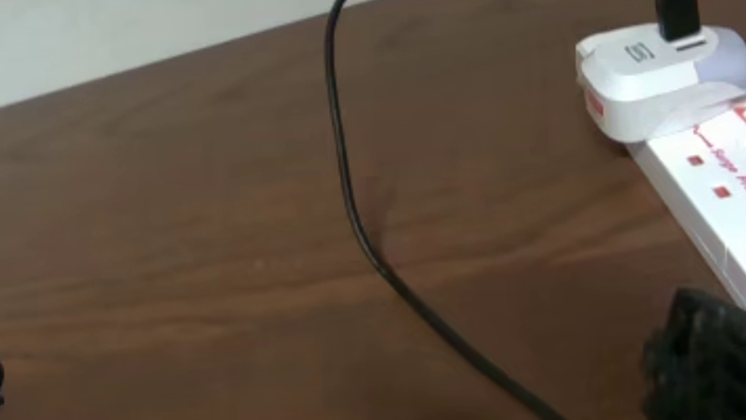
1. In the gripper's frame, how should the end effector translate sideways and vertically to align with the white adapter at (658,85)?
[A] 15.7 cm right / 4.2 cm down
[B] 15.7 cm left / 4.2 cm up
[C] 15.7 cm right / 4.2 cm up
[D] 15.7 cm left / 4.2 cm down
[A] 15.7 cm right / 4.2 cm down
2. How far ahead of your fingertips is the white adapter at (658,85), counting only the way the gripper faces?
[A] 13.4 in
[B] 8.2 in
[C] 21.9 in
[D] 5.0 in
[B] 8.2 in
